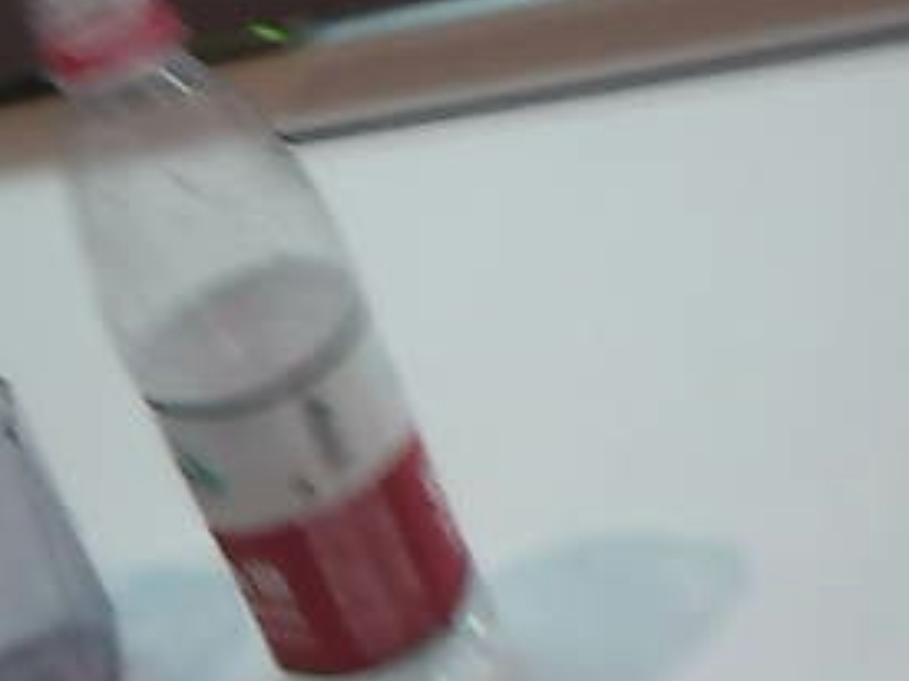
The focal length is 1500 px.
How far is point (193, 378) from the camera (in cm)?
36.2
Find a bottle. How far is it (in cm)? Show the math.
Position in the image: (236, 305)
Endpoints: (148, 398), (365, 309)
Size in pixels = sqrt((365 - 148)^2 + (398 - 309)^2) = 235 px
Actual size ≈ 5.8 cm
Depth = focal length * actual size / size in pixels = 1500 * 5.8 / 235 = 37.0 cm
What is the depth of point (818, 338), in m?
0.526
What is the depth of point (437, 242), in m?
0.679
